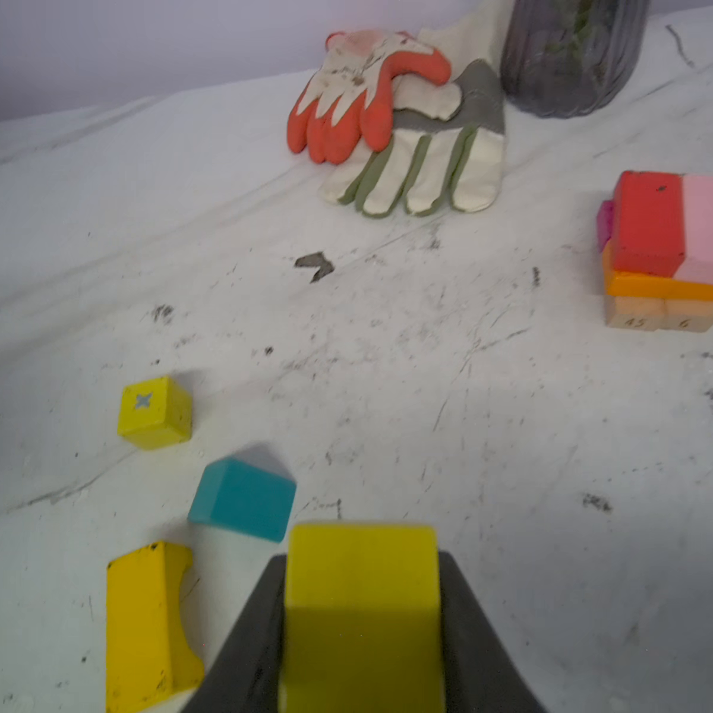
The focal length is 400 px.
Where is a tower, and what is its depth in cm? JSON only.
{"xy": [675, 246], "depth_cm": 20.3}
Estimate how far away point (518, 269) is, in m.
0.27
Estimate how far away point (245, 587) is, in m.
0.20
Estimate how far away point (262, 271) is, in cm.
30.9
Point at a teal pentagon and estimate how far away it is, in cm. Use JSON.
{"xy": [242, 499], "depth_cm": 20.4}
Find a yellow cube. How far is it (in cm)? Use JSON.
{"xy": [154, 411], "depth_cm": 22.8}
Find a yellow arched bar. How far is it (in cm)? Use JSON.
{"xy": [148, 622], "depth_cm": 17.7}
